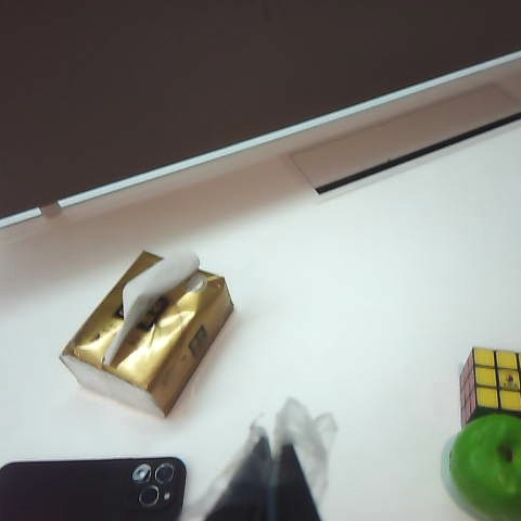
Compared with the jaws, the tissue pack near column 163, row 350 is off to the left.
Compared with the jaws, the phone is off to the left.
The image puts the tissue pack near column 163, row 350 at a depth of 44.3 cm.
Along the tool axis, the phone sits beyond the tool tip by 20.3 cm.
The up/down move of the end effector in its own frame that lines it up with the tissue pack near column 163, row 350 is 20.4 cm down.
